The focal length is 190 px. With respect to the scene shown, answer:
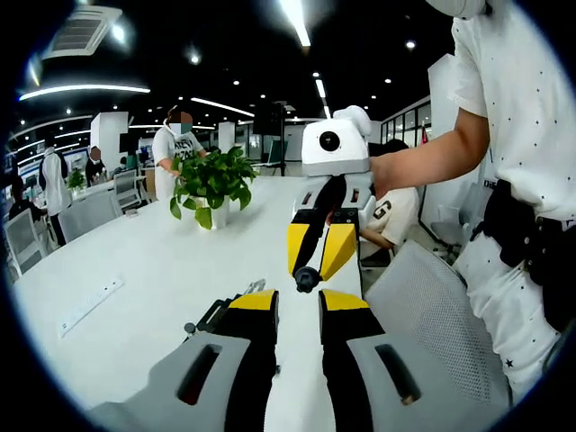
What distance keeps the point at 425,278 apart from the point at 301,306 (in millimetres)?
243

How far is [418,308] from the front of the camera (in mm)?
225

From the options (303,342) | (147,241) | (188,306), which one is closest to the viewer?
(303,342)

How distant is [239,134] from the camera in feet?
18.49

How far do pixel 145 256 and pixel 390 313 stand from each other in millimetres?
679

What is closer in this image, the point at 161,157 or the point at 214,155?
the point at 214,155

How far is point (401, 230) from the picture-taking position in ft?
2.81

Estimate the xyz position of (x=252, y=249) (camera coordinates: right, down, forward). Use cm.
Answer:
(-13.2, 12.5, 56.2)

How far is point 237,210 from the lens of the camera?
2.991 ft

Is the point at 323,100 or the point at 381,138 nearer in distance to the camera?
the point at 323,100

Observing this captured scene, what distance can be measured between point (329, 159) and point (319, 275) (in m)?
0.13

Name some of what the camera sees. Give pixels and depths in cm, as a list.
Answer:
- dark rubber stopper [306,280]: 13.0 cm

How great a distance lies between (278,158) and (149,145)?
217.10 inches

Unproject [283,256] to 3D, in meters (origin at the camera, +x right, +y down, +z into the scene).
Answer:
(-0.034, 0.138, 0.533)

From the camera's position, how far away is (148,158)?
180.97 inches

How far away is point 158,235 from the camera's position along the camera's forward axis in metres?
0.60

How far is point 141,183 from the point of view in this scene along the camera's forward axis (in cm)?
256.8

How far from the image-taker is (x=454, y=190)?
169.3 cm
